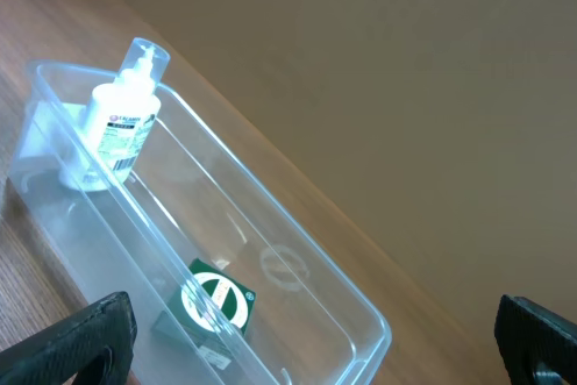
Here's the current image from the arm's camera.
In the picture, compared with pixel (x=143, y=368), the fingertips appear higher.
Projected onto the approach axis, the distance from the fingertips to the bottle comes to 222 mm.
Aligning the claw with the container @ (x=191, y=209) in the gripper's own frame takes 138 mm left and 120 mm down.
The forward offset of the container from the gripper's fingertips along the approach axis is 259 mm.
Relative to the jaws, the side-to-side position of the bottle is 170 mm left.
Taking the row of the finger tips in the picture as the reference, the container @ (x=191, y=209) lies above it.
